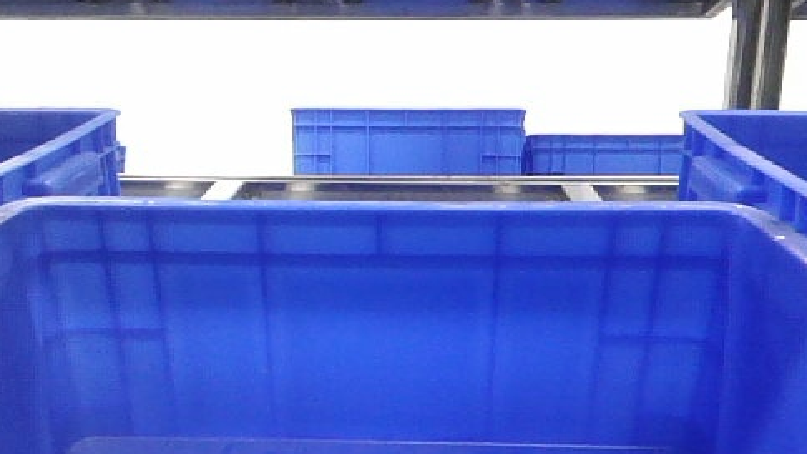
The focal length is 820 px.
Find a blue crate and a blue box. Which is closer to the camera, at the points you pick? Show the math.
Blue crate: at (337, 140), depth ≈ 151.3 cm
Blue box: at (67, 153), depth ≈ 66.4 cm
Depths: 66.4 < 151.3
Closer to the camera: blue box
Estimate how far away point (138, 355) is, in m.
0.513
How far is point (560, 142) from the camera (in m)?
1.839
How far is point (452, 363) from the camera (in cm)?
50.7
